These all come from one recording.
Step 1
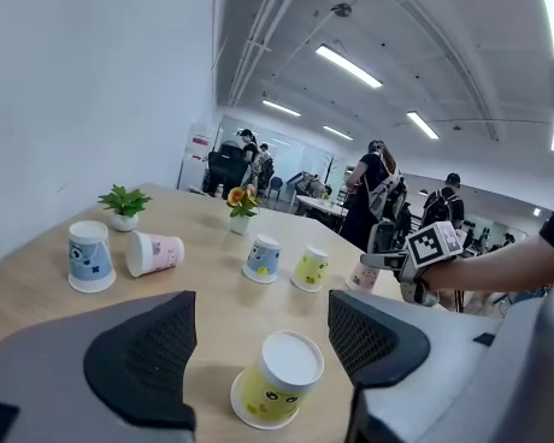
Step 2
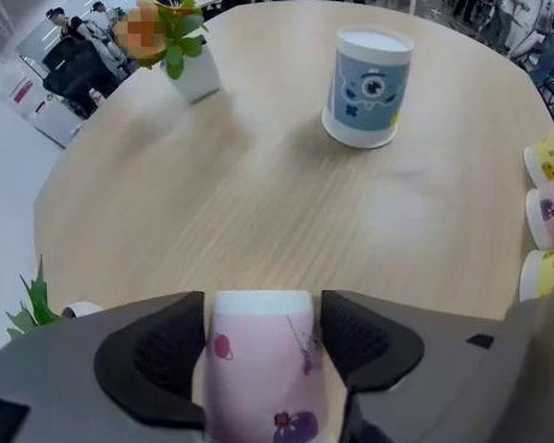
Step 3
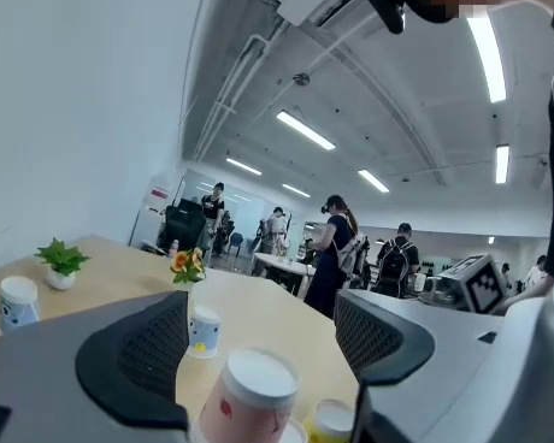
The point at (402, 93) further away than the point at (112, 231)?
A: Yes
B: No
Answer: A
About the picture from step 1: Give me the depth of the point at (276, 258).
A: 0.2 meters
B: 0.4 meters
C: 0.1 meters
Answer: B
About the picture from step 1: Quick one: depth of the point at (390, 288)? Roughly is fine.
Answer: 0.5 meters
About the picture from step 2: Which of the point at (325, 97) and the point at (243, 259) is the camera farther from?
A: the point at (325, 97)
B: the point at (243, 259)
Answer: A
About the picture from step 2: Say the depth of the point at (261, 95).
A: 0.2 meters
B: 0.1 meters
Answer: A
